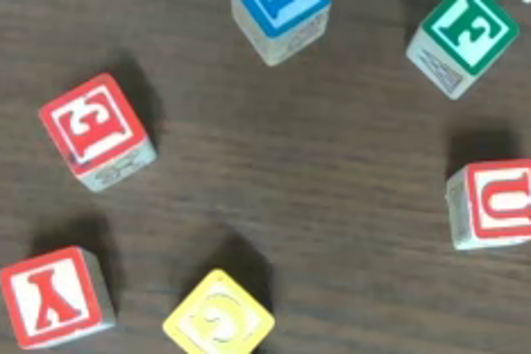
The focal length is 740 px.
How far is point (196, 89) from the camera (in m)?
0.306
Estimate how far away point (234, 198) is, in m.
0.303
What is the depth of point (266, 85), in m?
0.309
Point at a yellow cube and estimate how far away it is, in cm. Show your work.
Pixel: (221, 323)
Edges: (188, 297), (251, 353)
Size in pixels = sqrt((251 - 188)^2 + (353 - 297)^2) = 84 px
Physical size: about 3.0 cm
Depth = focal length * physical size / size in pixels = 740 * 3.0 / 84 = 26.4 cm
